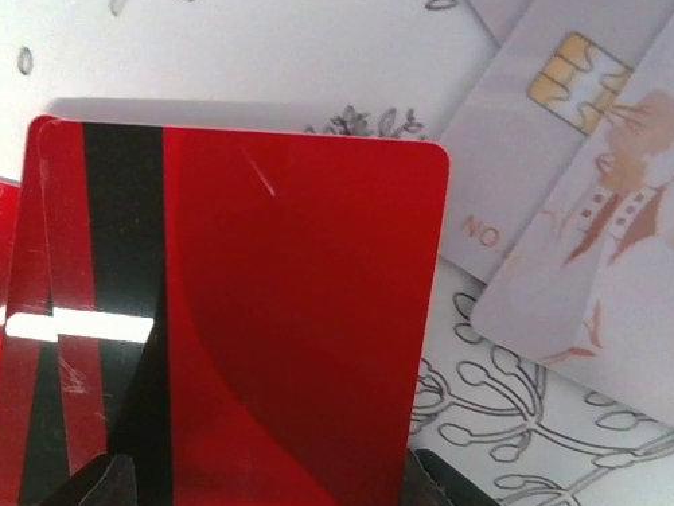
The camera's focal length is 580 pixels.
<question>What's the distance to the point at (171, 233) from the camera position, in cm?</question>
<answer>roughly 7.9 cm</answer>
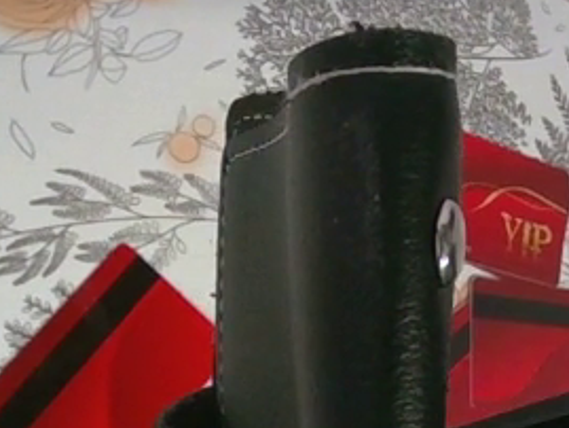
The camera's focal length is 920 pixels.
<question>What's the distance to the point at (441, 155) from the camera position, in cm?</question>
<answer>roughly 7.0 cm</answer>
